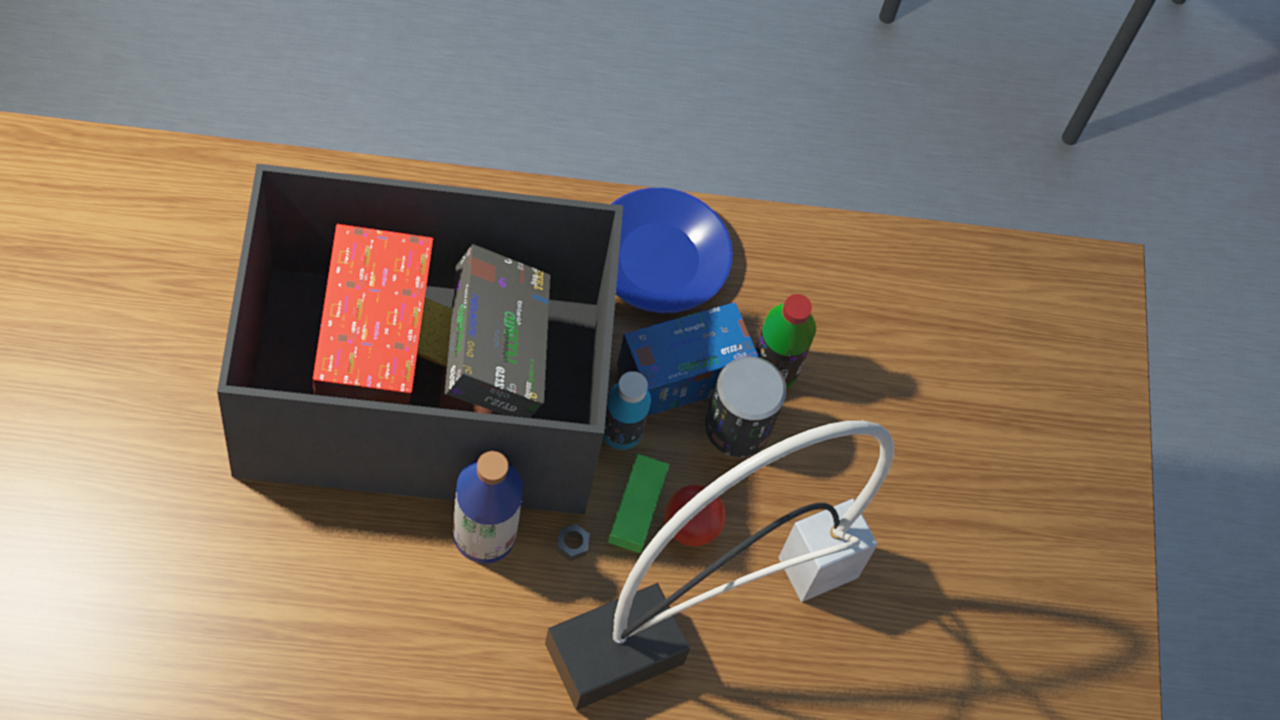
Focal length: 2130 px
Please report the distance between the lens and the plate at <670, 250>.
2.45 m
How far away from the viewer does the box at <685, 355> sit?
2.31 m
I need to know if the bottle at <787, 336> is closer than 1 m to the camera.
No
Which of these is closer to the viewer: the spot at <310, 138> or the spot at <639, 211>?
The spot at <639, 211>
How far does the camera sit from the spot at <955, 513>?
2.35 m
